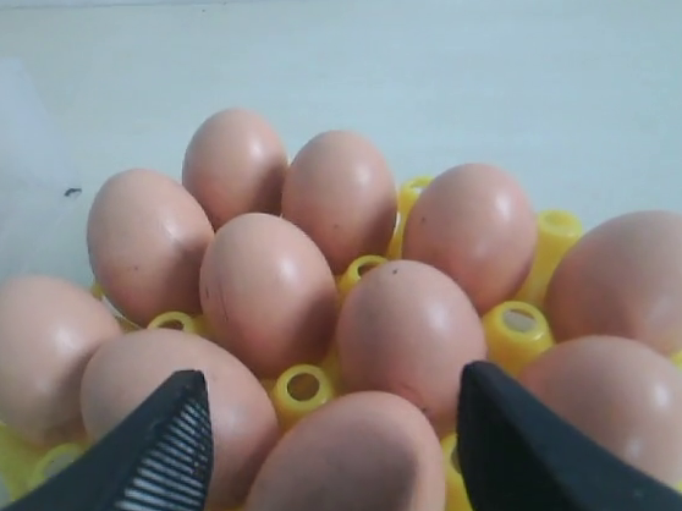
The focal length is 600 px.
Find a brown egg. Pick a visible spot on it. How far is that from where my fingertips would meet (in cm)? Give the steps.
Where the fingertips would meet: pixel (333, 412), depth ~ 12.0 cm
Brown egg: pixel (347, 494), depth ~ 12.6 cm
Ahead = object depth - fingertip depth = 12.6 - 12.0 = 0.6 cm
Right of the fingertips ~ 0.3 cm
Down from the fingertips ~ 1.9 cm
Straight-line distance = sqrt(ahead**2 + right**2 + down**2) = sqrt(0.6**2 + 0.3**2 + 1.9**2) = 2.0 cm
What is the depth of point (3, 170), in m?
0.276
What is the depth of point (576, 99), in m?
0.338
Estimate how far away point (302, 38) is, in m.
0.412
